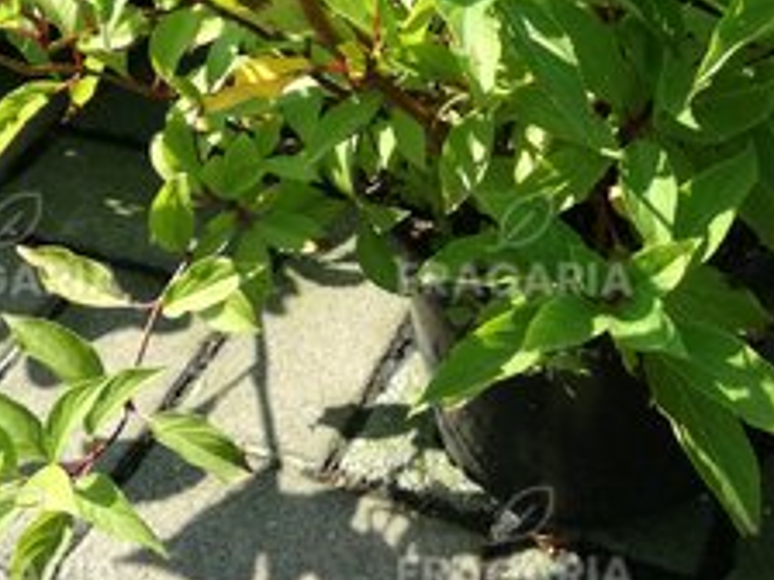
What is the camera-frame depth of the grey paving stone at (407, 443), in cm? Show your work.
Edges: (399, 359), (482, 519)
True size parallel to the image plane ≈ 9.1 cm
Apparent size = √((482 - 399)² + (519 - 359)²) = 180 px
Focal length ≈ 1440 px
Distance = focal length × true size / apparent size = 1440 × 9.1 / 180 = 72.8 cm
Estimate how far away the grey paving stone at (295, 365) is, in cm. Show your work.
Edges: (370, 282), (248, 453)
True size parallel to the image plane ≈ 11.4 cm
Apparent size = √((370 - 248)² + (453 - 282)²) = 210 px
Distance = focal length × true size / apparent size = 1440 × 11.4 / 210 = 78.2 cm
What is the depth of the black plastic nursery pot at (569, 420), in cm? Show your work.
Edges: (411, 295), (692, 493)
True size parallel to the image plane ≈ 15.6 cm
Apparent size = √((692 - 411)² + (493 - 295)²) = 344 px
Distance = focal length × true size / apparent size = 1440 × 15.6 / 344 = 65.3 cm
